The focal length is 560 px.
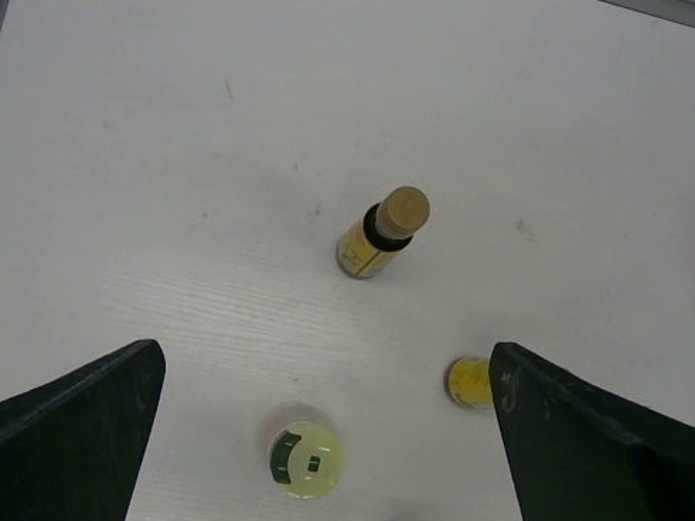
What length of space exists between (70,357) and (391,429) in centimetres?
26.5

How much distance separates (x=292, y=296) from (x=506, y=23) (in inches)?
13.46

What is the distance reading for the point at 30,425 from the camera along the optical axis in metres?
0.09

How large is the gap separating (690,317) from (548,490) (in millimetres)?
510

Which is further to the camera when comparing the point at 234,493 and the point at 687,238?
the point at 687,238

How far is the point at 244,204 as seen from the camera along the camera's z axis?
1.555ft

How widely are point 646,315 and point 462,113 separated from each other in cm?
25.7

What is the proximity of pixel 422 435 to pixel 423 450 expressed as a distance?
1.3cm

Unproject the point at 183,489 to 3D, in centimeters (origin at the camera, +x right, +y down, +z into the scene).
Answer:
(-12.9, 17.9, 42.3)

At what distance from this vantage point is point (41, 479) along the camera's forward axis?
0.09 metres

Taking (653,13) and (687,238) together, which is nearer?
(687,238)

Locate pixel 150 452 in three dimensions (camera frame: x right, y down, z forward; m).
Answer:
(-0.154, 0.150, 0.425)

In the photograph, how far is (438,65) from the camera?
53.0cm

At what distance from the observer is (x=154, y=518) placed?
416 millimetres

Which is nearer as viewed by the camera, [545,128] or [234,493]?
[234,493]

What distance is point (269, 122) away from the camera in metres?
0.49

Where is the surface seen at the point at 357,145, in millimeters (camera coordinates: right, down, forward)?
(9, -103, 501)

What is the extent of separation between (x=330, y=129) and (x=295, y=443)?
11.03 inches

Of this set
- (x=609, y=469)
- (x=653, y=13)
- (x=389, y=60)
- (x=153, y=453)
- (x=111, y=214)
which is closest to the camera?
(x=609, y=469)

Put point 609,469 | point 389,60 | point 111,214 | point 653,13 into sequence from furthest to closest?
point 653,13 > point 389,60 > point 111,214 > point 609,469

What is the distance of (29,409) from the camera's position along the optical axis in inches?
3.67

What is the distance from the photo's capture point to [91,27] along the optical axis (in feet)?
1.58

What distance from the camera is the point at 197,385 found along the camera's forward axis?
0.44 m
